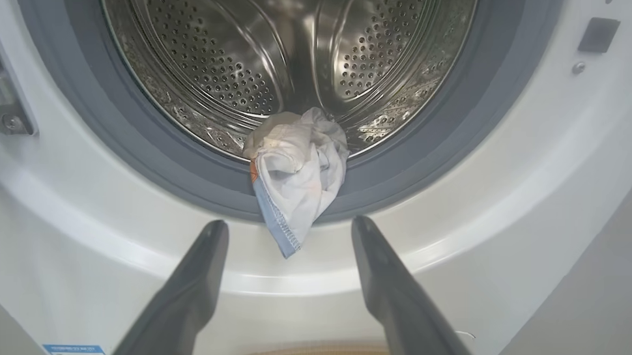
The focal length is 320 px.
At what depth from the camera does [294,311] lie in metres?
0.33

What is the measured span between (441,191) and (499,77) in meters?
0.10

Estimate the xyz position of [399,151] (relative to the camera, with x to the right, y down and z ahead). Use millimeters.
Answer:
(73, -22, 283)

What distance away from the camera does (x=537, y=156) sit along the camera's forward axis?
10.51 inches

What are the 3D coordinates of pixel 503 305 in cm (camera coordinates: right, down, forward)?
(21.6, 14.7, 36.4)

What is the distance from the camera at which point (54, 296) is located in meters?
0.28

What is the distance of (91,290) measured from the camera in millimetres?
283

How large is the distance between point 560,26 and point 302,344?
1.235 ft

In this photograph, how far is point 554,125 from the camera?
10.04 inches

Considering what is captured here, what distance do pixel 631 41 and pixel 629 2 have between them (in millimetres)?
26

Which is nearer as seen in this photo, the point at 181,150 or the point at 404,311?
the point at 404,311

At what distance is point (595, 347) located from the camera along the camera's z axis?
519mm

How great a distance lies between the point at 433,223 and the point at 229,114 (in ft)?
1.38

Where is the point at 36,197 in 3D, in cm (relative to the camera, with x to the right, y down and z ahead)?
(-21.7, 1.5, 23.2)

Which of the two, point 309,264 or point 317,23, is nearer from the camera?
point 309,264

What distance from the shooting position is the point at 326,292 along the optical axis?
31.8cm

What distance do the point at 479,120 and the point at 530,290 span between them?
0.23 meters

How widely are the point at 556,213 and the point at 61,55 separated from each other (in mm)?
398

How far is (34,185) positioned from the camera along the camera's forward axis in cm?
23.1

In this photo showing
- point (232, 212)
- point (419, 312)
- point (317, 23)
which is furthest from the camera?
point (317, 23)

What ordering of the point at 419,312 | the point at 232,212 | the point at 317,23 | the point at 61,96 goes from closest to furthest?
1. the point at 419,312
2. the point at 61,96
3. the point at 232,212
4. the point at 317,23

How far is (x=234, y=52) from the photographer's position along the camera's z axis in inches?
21.08
